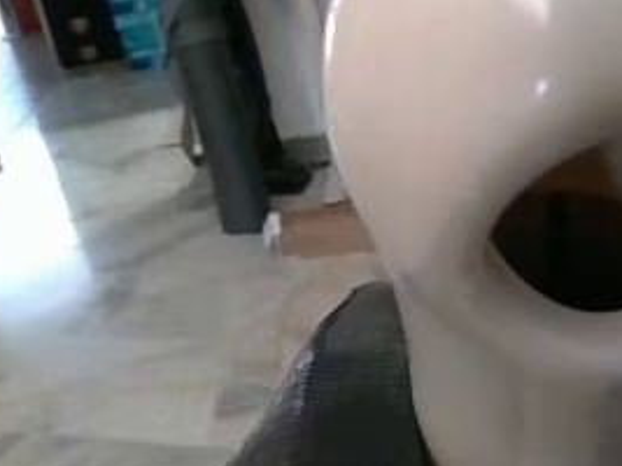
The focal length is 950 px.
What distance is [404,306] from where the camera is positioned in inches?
2.45

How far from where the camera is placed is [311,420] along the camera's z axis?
0.228 feet

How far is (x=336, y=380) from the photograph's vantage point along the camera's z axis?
0.072m

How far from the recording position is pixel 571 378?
0.057 meters

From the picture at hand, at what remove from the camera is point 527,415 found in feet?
0.197

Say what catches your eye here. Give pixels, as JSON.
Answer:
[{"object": "broom", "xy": [609, 92]}]

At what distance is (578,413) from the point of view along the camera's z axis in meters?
0.059
